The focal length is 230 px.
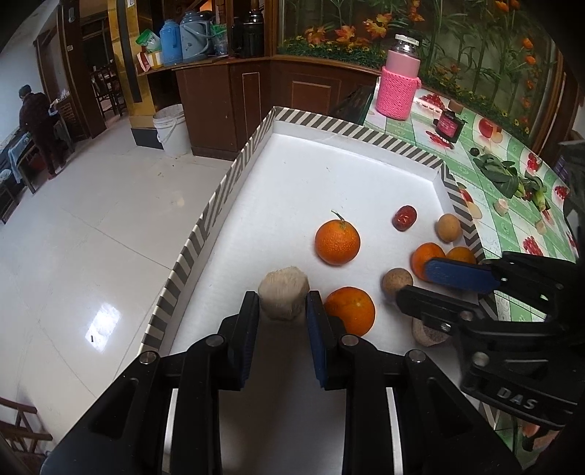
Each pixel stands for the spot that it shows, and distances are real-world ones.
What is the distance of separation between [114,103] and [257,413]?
4.431 metres

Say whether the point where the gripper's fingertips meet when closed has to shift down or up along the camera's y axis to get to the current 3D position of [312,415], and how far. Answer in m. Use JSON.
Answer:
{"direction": "down", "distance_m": 0.066}

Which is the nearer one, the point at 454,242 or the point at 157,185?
the point at 454,242

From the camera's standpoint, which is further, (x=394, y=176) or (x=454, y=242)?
(x=394, y=176)

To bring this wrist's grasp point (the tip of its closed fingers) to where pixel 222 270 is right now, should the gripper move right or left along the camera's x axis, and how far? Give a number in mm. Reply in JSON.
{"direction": "left", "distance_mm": 40}

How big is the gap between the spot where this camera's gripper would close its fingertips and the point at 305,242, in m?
0.052

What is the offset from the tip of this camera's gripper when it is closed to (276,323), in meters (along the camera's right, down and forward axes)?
(-0.003, 0.016, 0.000)

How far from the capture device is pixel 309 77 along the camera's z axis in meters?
1.022

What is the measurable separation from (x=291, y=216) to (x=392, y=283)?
93 millimetres

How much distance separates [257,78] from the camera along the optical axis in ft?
3.518

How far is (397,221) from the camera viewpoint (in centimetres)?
18.0

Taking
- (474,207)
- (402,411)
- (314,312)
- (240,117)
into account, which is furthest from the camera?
(240,117)

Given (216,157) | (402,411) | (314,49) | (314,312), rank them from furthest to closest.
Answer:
(216,157)
(314,49)
(314,312)
(402,411)

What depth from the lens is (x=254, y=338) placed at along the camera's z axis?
9.7cm

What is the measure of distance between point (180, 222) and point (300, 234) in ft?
3.773

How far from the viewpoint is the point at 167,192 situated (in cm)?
130.9

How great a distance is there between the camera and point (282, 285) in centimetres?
11.6

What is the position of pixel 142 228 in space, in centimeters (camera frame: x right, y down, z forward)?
(-81.1, -6.4, 113.1)

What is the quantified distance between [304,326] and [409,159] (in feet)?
0.755

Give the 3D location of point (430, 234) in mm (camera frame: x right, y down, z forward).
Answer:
(146, -5, 186)

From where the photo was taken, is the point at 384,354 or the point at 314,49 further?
the point at 314,49

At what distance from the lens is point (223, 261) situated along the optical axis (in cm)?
15.0

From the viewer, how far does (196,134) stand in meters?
1.406

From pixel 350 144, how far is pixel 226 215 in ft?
0.558

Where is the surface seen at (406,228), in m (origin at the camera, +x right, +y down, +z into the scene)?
(0.111, -0.010, 0.180)

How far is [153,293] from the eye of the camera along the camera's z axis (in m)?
0.906

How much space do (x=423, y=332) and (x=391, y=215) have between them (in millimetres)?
115
